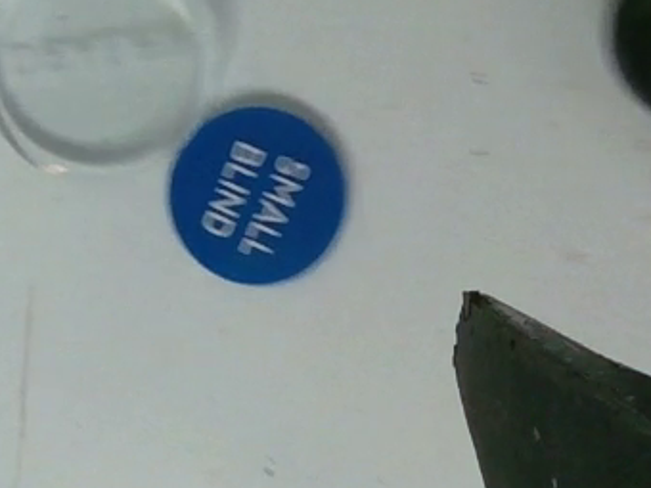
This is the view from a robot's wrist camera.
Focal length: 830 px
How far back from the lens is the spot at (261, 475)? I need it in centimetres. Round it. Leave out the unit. 25
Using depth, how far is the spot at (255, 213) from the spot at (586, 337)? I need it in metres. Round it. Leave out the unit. 0.09
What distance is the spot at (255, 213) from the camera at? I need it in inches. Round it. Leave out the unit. 9
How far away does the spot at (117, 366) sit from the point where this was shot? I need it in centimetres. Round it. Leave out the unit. 24
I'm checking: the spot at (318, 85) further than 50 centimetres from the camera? No.
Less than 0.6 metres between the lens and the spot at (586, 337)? Yes.
